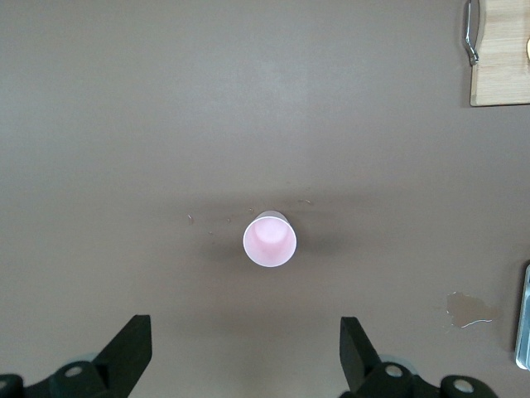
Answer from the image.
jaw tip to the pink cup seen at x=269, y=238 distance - 0.382 metres
